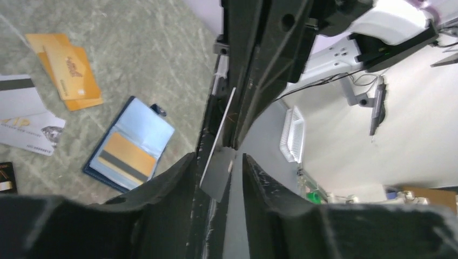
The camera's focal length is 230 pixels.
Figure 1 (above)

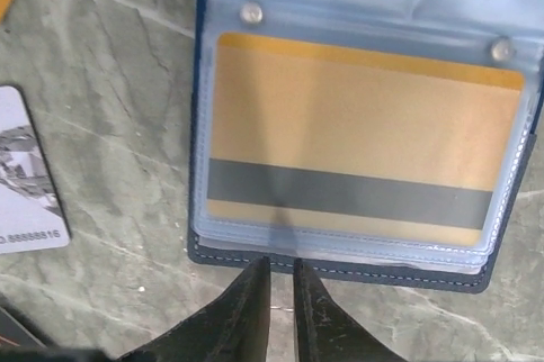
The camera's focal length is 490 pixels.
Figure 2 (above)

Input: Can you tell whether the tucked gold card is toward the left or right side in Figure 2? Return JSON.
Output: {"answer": "right"}
